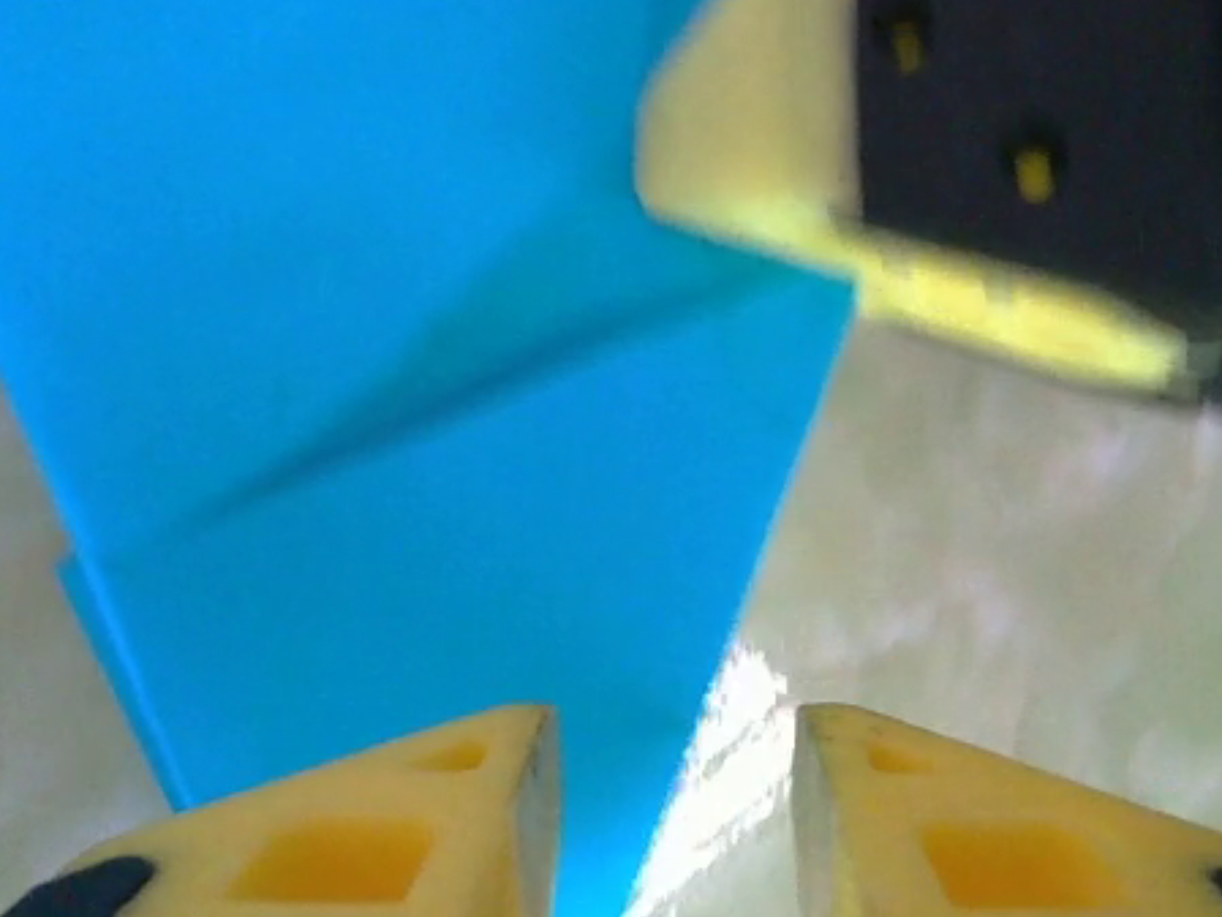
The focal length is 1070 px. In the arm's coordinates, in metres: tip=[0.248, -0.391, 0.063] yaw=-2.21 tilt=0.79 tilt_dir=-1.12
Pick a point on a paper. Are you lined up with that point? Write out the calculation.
Paper: pixel (338, 115)
Spot straight below the gripper: (573, 657)
Error right in the picture ≈ -0.029 m
Error up in the picture ≈ 0.064 m
Picture right, in the arm's axes = (cos(yaw), sin(yaw)) = (cos(-2.21), sin(-2.21)) = (-0.597, -0.803)
Picture up, in the arm's axes = (-sin(yaw), cos(yaw)) = (0.803, -0.597)
Move = error right · picture right + error up · picture up = -0.029 · (-0.597, -0.803) + 0.064 · (0.803, -0.597) = (0.069, -0.015) m
Goal = tip + move = (0.248, -0.391) + (0.069, -0.015) = (0.317, -0.406) m
Length of the move = √(0.069² + (-0.015)²) = 0.071 m
Lined up (within 0.02 m)? 0.071 ≥ 0.02, so no
